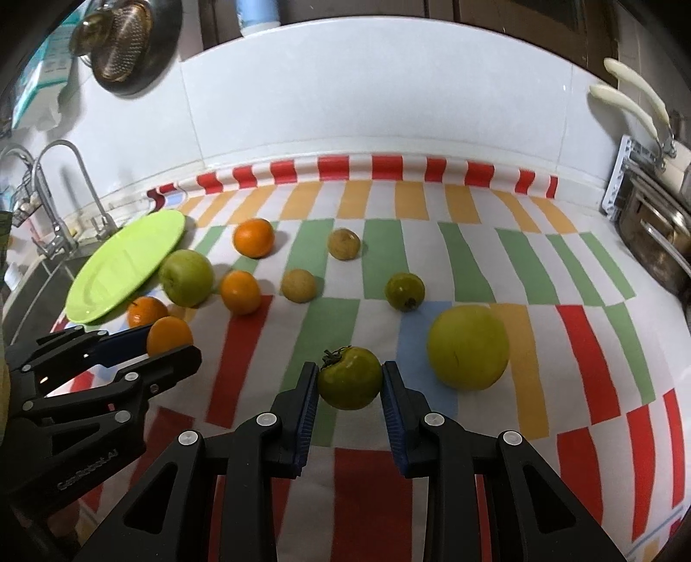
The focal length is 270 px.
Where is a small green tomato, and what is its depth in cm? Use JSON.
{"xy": [350, 376], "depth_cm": 10.1}
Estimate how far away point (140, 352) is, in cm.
12.8
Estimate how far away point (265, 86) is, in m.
0.271
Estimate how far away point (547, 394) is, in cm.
13.3
